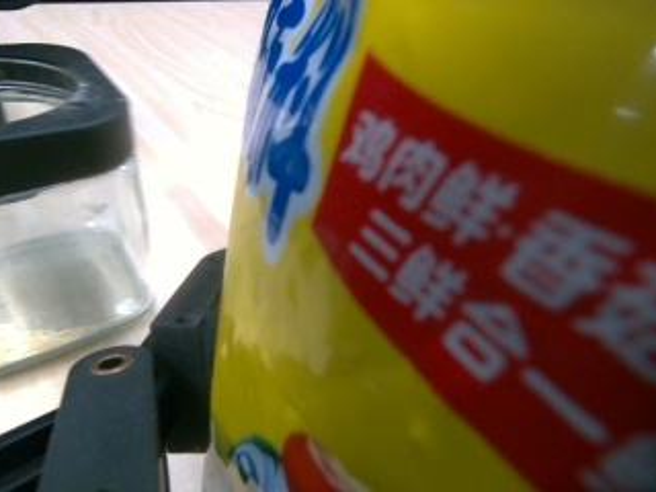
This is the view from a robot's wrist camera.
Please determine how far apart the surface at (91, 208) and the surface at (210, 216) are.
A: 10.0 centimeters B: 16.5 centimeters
A
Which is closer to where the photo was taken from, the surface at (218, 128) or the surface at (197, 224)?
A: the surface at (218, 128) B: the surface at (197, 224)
B
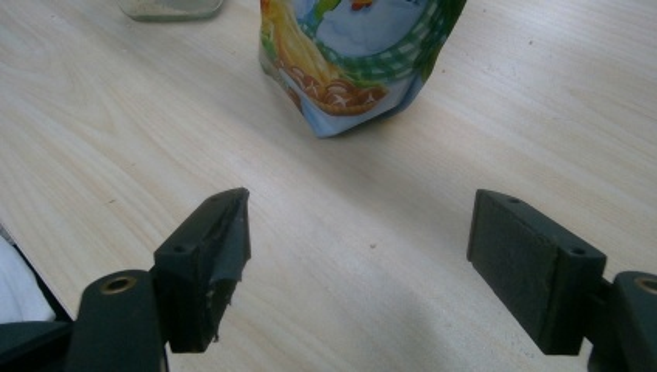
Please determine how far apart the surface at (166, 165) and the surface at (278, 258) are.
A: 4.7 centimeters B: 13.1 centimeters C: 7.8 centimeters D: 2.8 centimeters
C
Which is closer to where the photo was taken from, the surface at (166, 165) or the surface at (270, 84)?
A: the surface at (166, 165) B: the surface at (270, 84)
A
